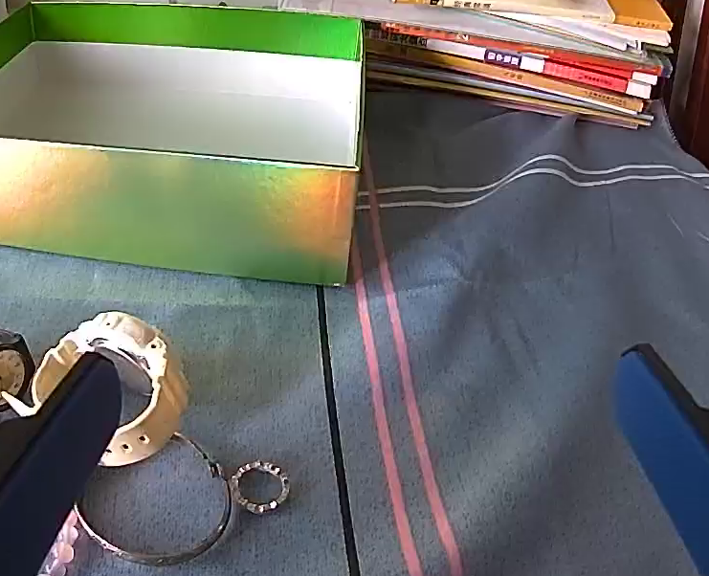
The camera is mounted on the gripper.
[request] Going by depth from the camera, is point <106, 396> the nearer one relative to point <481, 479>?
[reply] yes
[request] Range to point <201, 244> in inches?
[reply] 11.1 inches
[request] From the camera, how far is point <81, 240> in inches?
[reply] 11.1 inches
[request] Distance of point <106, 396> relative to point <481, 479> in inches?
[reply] 6.7 inches
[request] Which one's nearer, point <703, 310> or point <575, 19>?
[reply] point <703, 310>
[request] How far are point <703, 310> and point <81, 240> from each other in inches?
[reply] 13.8 inches
